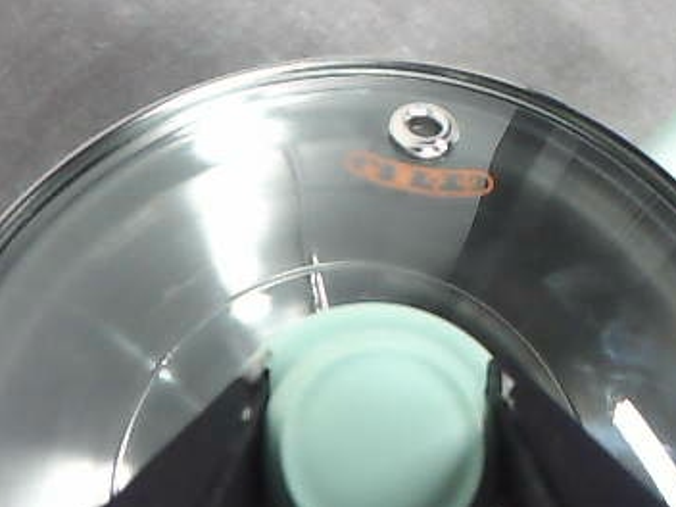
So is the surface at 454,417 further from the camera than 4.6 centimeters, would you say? yes
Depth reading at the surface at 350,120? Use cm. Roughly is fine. 17 centimeters
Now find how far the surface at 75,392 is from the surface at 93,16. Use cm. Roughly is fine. 21 centimeters
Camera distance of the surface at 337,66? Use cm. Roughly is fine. 17 centimeters
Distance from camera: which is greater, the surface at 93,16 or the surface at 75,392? the surface at 93,16
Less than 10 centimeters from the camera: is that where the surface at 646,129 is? no
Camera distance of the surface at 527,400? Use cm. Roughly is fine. 11 centimeters
